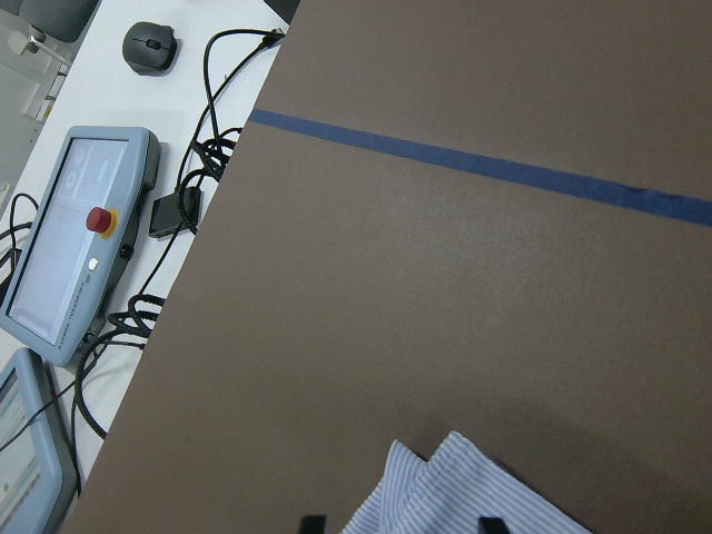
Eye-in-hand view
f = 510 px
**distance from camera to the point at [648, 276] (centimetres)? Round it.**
Close to 20 centimetres.

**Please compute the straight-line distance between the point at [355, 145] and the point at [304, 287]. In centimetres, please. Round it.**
Approximately 9 centimetres.

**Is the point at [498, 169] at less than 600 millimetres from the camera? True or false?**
True.

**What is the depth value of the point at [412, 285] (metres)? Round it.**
0.27 metres.

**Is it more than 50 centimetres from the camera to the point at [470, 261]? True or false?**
False.

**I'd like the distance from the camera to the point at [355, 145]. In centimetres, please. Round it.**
Maybe 32 centimetres.

